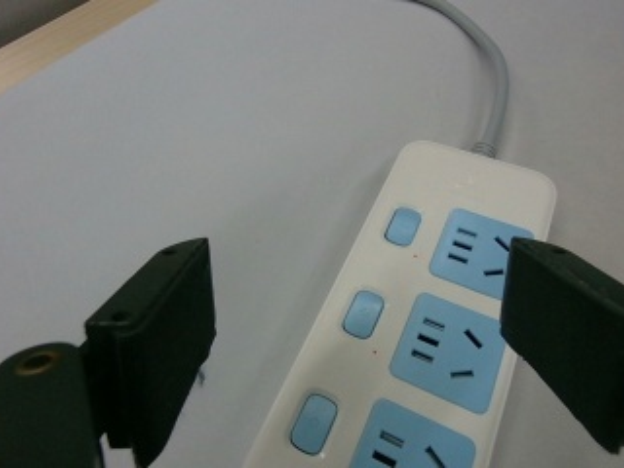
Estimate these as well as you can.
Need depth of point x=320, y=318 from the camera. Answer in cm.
16.2 cm.
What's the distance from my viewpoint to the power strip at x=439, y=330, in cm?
15.5 cm.
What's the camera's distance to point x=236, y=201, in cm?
23.2 cm.
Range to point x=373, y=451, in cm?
13.7 cm.
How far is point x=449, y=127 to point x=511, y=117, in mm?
38 mm.
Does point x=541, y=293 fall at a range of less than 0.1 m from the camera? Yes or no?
Yes.
